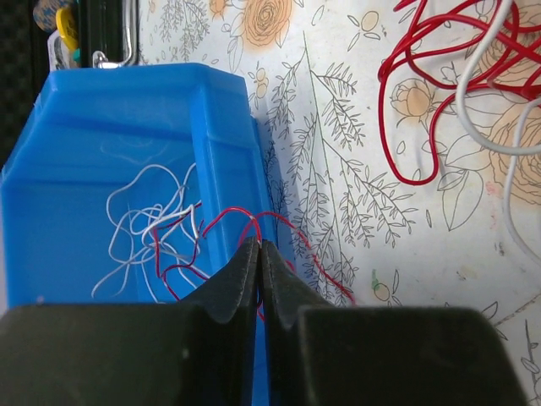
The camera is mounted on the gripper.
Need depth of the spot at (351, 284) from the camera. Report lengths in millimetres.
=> About 172 millimetres.
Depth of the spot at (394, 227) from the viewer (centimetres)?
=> About 15.5 centimetres.
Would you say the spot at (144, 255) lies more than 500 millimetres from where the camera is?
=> No.
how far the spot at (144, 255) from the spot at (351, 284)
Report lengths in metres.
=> About 0.218 metres.
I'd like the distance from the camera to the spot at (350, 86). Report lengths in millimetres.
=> About 169 millimetres.
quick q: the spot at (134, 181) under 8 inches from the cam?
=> No.
